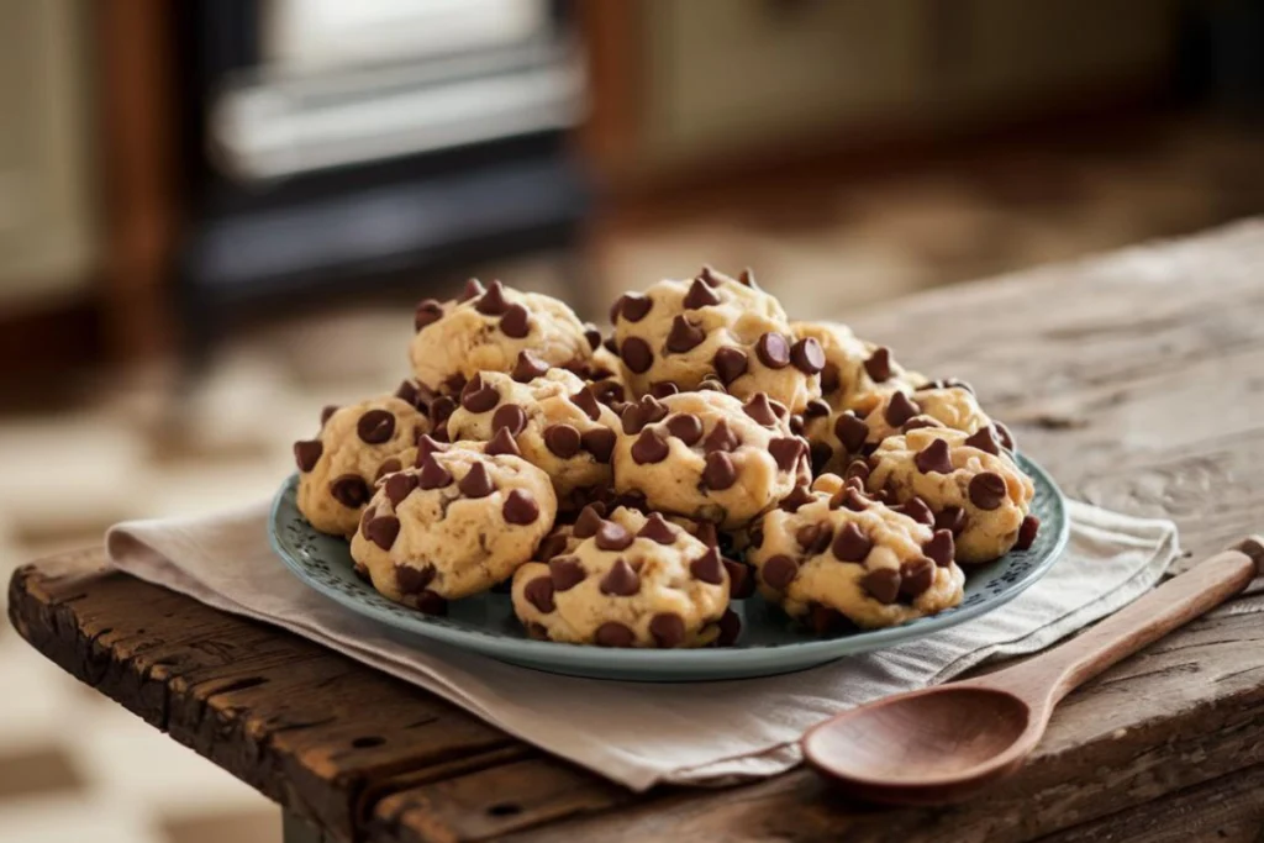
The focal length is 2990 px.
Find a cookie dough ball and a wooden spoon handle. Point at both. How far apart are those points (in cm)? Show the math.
Cookie dough ball: at (627, 586), depth: about 95.3 cm
Wooden spoon handle: at (1133, 625), depth: about 102.8 cm
Offset across the image: about 17.5 cm
Depth offset = 102.8 - 95.3 = 7.5 cm
Straight-line distance = sqrt(offset across the image^2 + depth offset^2) = sqrt(17.5^2 + 7.5^2) = 19.0 cm
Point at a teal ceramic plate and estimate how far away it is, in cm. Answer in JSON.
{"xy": [711, 664], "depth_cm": 95.5}
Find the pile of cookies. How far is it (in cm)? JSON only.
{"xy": [664, 470], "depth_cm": 98.1}
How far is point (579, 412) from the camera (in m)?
1.01
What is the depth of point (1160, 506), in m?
1.18
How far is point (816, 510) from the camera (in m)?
0.98
